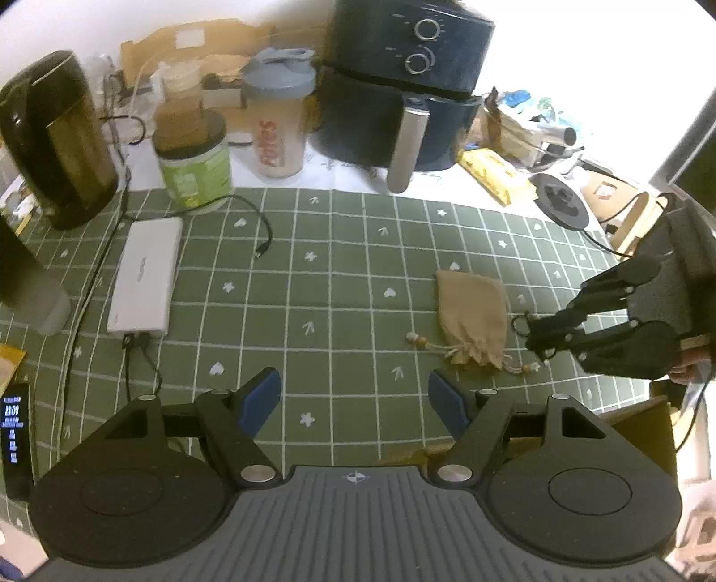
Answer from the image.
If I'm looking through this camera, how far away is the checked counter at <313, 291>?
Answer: 0.388 m
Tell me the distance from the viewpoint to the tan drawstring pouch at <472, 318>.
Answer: 0.393 m
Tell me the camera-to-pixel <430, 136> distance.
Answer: 0.450 m
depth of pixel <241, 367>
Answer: 0.332 m
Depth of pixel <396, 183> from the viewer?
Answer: 0.449 m
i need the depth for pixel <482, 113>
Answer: 0.541 m
